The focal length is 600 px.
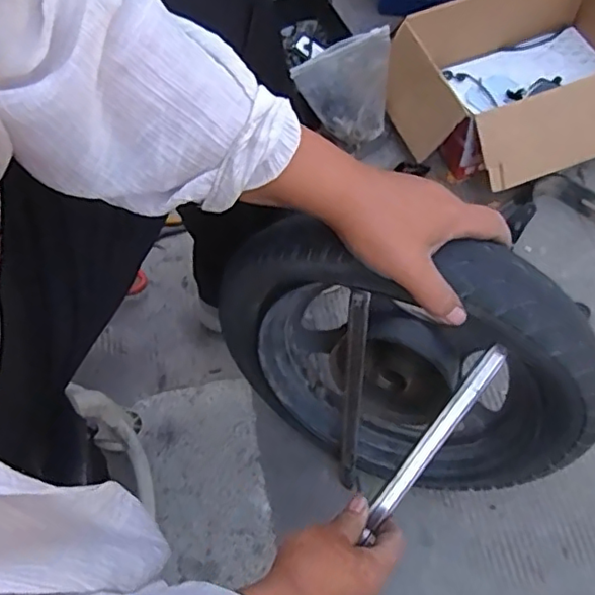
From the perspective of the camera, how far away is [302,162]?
0.380 metres

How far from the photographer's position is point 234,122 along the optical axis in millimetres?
348

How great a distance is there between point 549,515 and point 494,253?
385 mm

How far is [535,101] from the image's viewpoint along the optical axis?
76.9 centimetres

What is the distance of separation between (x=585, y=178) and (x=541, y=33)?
0.973 feet

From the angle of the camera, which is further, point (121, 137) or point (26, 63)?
point (121, 137)

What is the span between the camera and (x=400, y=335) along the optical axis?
1.719ft

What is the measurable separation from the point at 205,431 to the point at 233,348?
161 mm

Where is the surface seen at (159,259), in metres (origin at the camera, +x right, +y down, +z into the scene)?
(-0.195, -0.054, 0.845)

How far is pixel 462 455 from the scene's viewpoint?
60.5 centimetres

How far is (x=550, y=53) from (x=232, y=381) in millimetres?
736

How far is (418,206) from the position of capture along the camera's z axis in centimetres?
38.6

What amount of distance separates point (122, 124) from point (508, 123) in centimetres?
58.9

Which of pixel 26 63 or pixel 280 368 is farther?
pixel 280 368

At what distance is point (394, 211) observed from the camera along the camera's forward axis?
382mm

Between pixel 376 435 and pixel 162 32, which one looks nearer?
pixel 162 32

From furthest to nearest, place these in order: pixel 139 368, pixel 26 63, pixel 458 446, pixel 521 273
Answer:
pixel 139 368 → pixel 458 446 → pixel 521 273 → pixel 26 63

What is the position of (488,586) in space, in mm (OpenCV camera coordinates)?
(200, 303, 630)

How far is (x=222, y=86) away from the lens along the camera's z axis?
1.132ft

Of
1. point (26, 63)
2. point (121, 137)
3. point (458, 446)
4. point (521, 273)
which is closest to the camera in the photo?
point (26, 63)

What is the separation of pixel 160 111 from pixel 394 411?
389mm

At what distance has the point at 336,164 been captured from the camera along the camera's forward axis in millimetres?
382

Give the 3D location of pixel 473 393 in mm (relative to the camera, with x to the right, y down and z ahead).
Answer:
(135, 73, 460)
